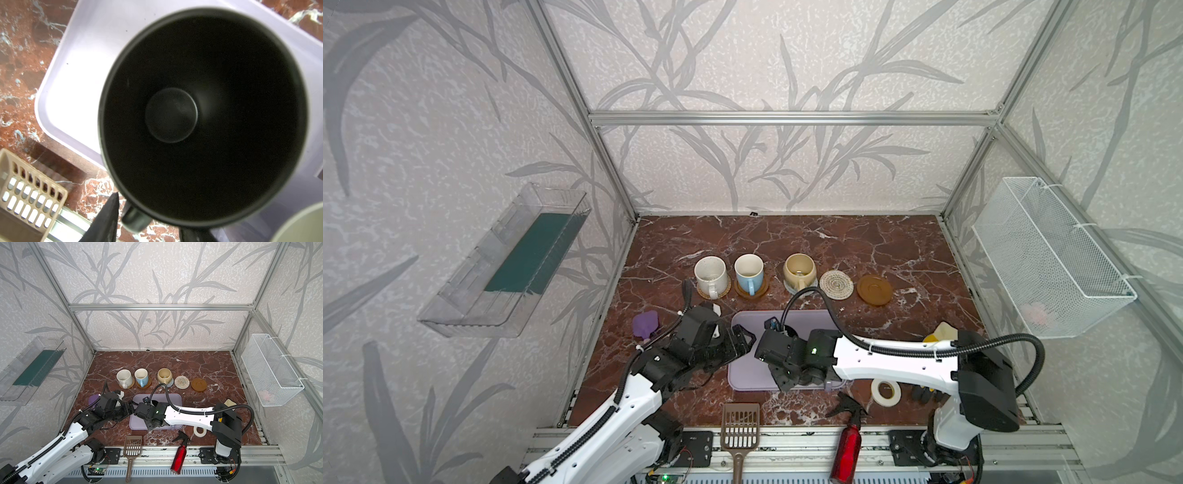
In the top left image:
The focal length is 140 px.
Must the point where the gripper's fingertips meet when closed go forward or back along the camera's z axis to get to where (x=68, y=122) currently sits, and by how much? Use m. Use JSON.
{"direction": "forward", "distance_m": 0.060}

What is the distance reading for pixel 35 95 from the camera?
0.151 metres

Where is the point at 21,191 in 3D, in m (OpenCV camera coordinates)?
(-0.180, 0.086, 0.155)

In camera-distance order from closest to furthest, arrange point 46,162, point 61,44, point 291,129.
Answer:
point 291,129 < point 61,44 < point 46,162

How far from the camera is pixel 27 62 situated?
147mm

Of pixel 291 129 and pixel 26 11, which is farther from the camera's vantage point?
pixel 26 11

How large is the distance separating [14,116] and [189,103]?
0.211m

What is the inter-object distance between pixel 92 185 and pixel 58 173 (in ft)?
0.153

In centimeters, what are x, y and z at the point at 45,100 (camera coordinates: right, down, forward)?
(-13.6, -2.3, 14.5)

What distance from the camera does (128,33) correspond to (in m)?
0.151

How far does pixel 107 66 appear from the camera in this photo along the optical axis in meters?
0.152

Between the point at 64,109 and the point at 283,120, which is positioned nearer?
the point at 283,120

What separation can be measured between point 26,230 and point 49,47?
22.1cm

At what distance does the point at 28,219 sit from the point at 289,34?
0.371 meters

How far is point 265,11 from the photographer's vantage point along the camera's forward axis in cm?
15.2

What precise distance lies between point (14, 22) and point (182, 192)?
0.801 ft

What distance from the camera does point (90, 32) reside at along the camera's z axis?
5.81 inches

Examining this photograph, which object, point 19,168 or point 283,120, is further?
point 19,168

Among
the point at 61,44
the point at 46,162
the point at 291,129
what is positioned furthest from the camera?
the point at 46,162

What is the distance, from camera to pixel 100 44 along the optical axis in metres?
0.150

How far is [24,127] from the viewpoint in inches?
6.01

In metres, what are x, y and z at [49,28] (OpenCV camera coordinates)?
(-0.131, -0.102, 0.146)

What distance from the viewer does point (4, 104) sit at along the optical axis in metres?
0.148

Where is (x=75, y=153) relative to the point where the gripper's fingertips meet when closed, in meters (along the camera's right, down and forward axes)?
(-0.096, -0.012, 0.067)

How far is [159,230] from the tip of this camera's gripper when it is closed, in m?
0.117

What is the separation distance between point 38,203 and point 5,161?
2.53 inches

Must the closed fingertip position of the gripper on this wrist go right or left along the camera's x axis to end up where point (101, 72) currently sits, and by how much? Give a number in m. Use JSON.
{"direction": "left", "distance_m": 0.057}
